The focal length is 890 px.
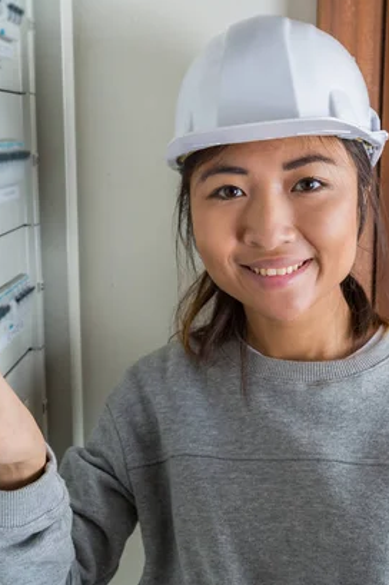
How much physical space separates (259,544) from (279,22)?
0.57 m

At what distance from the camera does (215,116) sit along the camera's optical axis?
94 centimetres

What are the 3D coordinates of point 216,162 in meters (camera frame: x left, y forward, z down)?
(-0.02, 0.97, -0.14)

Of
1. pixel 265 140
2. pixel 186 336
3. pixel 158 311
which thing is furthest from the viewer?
pixel 158 311

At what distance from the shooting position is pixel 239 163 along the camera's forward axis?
0.95 meters

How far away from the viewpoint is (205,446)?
3.41 ft

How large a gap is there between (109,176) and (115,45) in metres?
0.18

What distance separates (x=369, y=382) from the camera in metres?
0.99

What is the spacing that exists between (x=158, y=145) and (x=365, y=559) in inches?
25.3

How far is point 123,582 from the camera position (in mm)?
1384

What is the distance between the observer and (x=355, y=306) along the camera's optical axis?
3.59ft

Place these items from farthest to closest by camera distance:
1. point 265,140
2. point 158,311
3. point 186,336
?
point 158,311 → point 186,336 → point 265,140

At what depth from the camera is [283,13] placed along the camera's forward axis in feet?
4.07

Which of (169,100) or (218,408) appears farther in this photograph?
(169,100)

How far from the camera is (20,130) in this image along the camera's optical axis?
3.92 ft

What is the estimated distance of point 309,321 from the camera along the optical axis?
3.43ft

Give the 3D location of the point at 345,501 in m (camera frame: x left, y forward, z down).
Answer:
(-0.16, 0.97, 0.23)

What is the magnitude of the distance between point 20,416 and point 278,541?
1.06 feet

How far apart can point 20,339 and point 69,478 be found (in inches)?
8.5

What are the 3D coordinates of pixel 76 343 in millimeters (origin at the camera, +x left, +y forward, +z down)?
(176, 1325, 77)

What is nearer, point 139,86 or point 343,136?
point 343,136

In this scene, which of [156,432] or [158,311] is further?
[158,311]

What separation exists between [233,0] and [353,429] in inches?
24.2
